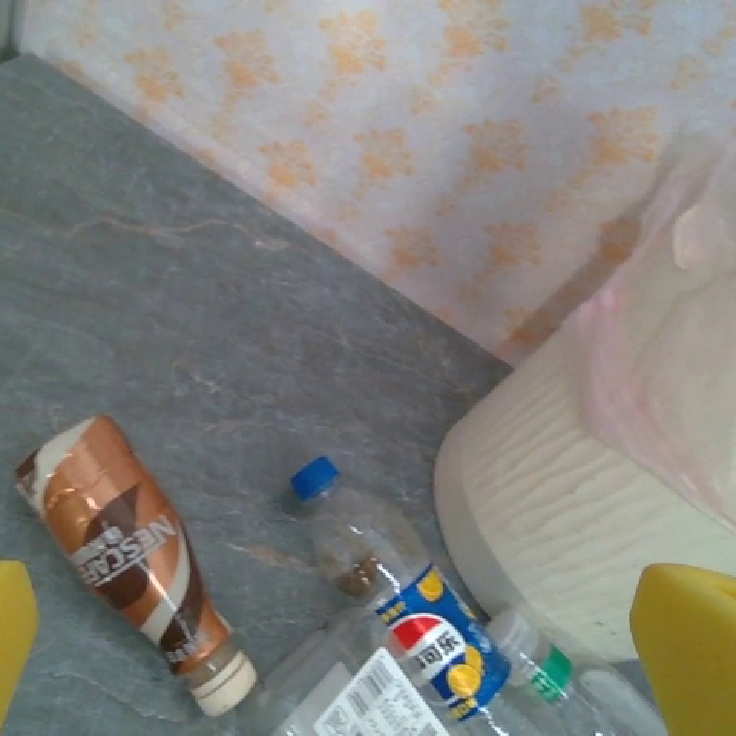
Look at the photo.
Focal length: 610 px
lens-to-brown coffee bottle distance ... 293 mm
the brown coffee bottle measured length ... 164 mm
